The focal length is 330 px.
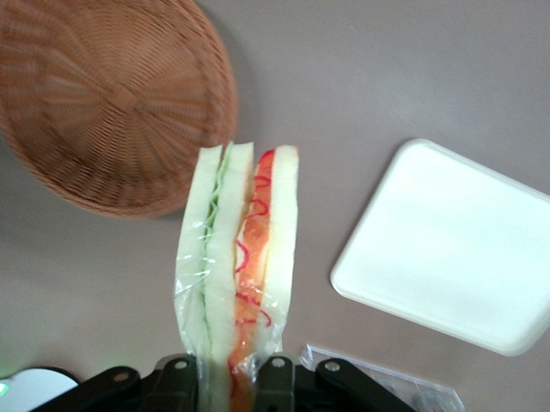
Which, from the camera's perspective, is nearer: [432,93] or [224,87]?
[224,87]

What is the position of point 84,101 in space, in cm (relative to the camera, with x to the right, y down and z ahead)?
(-25.0, -14.1, 42.9)

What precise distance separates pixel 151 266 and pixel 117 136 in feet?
0.680

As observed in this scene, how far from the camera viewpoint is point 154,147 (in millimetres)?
450

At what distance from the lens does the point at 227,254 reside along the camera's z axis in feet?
0.416

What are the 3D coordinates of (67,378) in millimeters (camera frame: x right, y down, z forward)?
(-380, 304, 600)

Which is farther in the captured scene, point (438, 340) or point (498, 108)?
point (438, 340)

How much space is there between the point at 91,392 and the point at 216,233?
6.3 centimetres

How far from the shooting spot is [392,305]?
0.556m

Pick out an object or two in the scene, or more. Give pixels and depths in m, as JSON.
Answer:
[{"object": "cream-beige tray", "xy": [456, 250], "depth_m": 0.521}, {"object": "wrapped sandwich", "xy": [240, 265], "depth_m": 0.125}, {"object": "round reddish-brown basket", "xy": [102, 93], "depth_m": 0.427}]

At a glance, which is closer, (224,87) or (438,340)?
(224,87)

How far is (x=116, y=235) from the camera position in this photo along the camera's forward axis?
1.679ft

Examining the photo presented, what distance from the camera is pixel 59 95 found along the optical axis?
1.398 ft

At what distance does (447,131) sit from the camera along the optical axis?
0.458 meters

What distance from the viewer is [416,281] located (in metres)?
0.540

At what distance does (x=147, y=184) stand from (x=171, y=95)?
0.409 feet

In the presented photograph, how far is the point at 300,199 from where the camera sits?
49.2cm

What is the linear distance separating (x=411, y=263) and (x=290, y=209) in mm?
454
